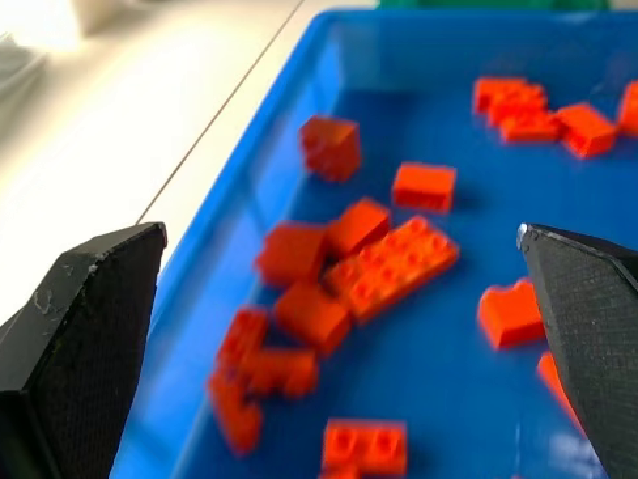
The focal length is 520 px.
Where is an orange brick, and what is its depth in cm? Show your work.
Location: (368, 446)
Edges: (324, 445), (407, 450)
Apparent size = √((407 − 324)² + (450 − 445)²) = 83 px
True size ≈ 2.9 cm
Distance from the camera = focal length × true size / apparent size = 520 × 2.9 / 83 = 18.2 cm
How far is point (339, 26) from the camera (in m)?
0.34
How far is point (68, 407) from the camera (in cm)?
6.2
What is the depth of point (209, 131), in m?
0.36
